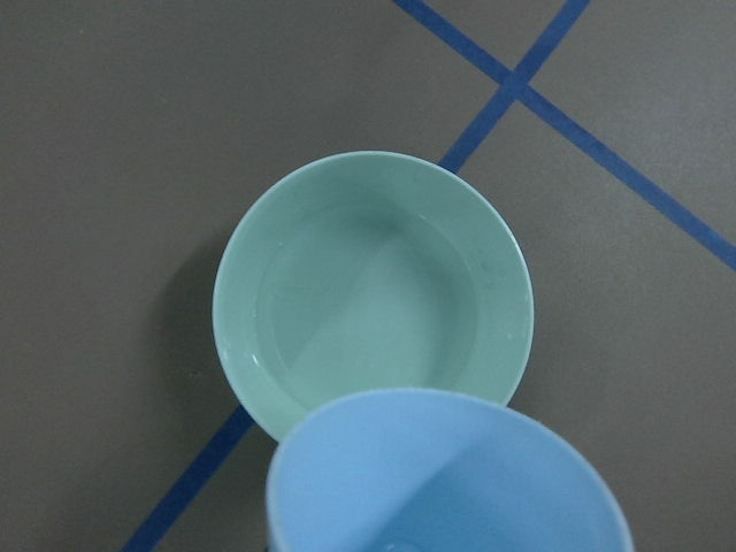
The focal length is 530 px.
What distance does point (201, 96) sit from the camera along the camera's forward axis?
25.0cm

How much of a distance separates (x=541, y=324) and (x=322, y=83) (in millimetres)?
156

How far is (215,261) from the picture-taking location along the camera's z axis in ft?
0.786

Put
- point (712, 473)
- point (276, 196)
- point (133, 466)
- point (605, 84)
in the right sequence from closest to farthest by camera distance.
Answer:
point (276, 196) < point (133, 466) < point (712, 473) < point (605, 84)

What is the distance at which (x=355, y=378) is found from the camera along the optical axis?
0.763 ft

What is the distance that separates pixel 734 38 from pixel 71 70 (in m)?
0.338

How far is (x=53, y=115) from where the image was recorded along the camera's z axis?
0.242m

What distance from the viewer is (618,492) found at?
9.54 inches

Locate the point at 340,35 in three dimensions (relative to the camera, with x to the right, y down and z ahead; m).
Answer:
(-0.014, -0.118, 0.262)

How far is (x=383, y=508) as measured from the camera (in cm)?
16.9

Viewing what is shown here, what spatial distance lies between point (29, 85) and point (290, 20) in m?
0.125

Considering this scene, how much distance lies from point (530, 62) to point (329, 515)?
23.2 cm

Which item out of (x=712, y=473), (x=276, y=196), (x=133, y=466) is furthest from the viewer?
(x=712, y=473)

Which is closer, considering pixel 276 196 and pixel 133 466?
pixel 276 196

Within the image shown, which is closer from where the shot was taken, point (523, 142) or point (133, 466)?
point (133, 466)

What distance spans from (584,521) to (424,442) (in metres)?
0.050

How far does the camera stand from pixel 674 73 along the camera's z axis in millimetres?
277

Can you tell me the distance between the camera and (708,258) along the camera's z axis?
263 mm

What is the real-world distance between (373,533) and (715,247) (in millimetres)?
218

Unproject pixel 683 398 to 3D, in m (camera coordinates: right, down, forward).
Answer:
(0.150, 0.059, 0.252)

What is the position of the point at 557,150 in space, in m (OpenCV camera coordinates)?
(0.094, -0.062, 0.264)

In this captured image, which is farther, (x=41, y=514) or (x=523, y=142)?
(x=523, y=142)

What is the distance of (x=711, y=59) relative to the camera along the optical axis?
0.280 m
